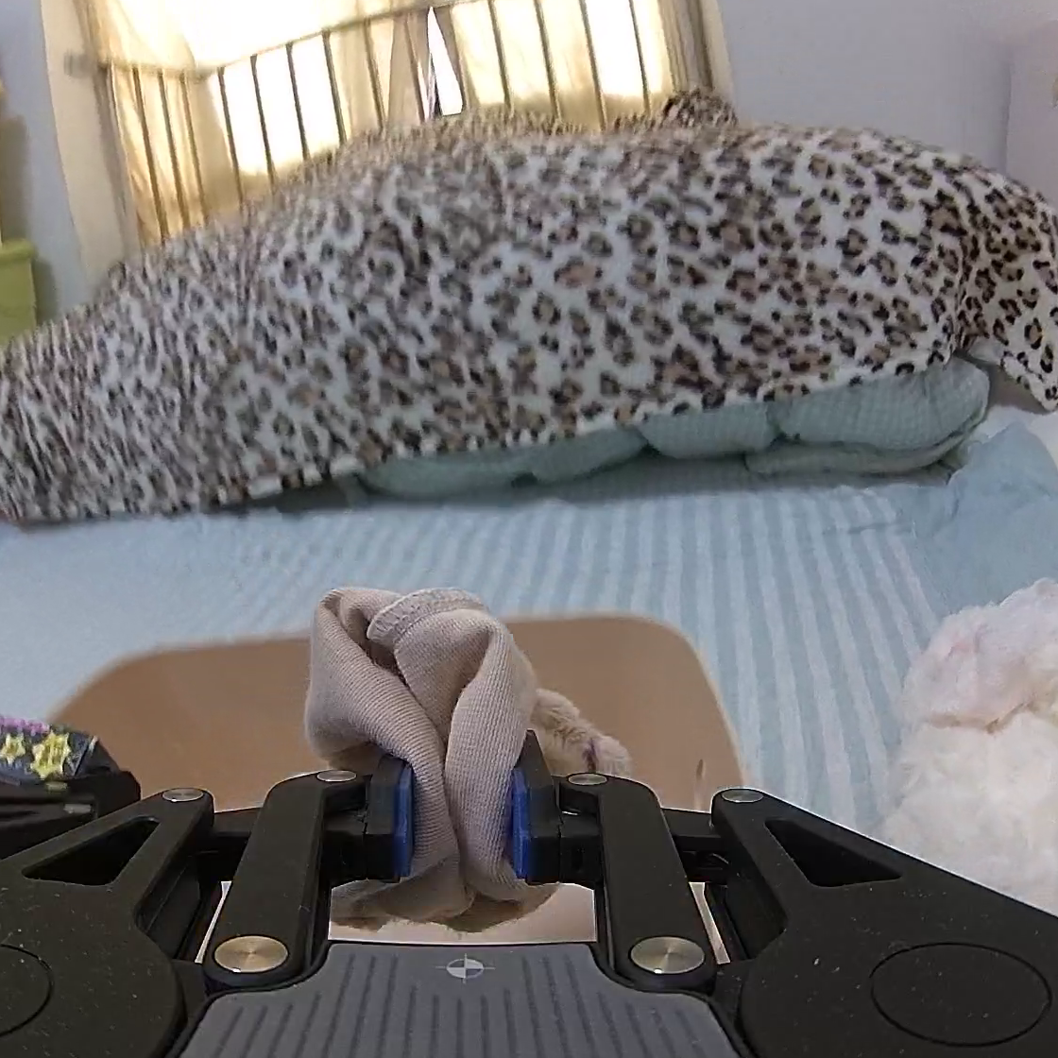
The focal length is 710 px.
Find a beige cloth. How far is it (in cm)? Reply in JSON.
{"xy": [422, 680], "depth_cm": 12.3}
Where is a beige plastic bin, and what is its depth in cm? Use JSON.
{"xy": [213, 718], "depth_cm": 35.1}
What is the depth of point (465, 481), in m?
0.729
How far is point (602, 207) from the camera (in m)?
0.578
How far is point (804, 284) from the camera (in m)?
0.537
